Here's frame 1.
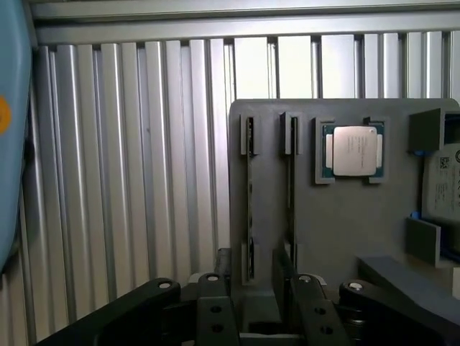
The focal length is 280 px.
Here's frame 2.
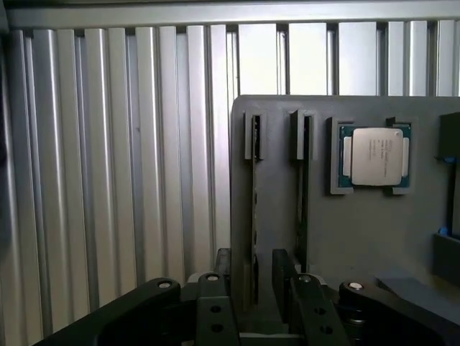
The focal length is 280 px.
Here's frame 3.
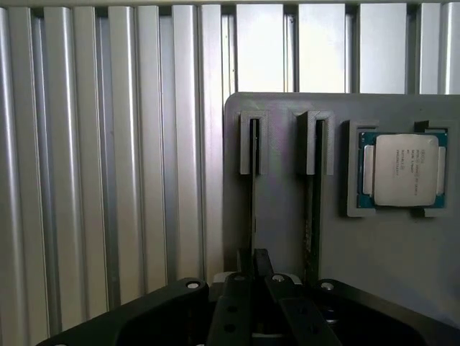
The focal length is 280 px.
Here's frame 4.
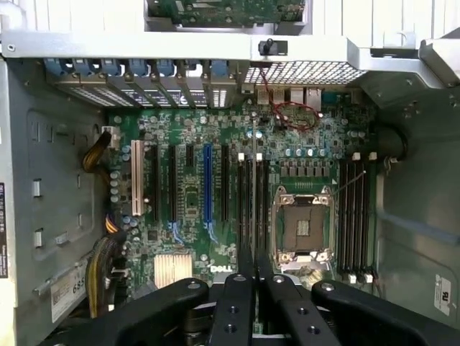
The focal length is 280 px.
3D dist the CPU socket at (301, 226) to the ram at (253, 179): 8 cm
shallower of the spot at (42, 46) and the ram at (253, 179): The spot at (42, 46)
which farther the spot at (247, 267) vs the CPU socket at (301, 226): The CPU socket at (301, 226)
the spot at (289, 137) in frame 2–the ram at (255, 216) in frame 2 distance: 7 cm
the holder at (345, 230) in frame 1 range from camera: 26 cm
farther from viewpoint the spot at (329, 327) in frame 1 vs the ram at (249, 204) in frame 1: The ram at (249, 204) in frame 1
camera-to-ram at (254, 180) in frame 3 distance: 16 cm
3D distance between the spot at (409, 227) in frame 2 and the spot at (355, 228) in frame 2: 4 cm
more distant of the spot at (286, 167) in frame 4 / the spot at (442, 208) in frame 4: The spot at (286, 167) in frame 4
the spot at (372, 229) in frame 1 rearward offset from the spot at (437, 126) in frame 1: 4 cm
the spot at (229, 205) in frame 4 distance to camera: 34 cm
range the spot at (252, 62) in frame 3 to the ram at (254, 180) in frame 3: 8 cm
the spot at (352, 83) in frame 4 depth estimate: 27 cm
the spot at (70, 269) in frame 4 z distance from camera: 26 cm
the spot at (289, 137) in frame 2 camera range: 22 cm
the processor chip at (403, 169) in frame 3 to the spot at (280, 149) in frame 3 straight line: 7 cm
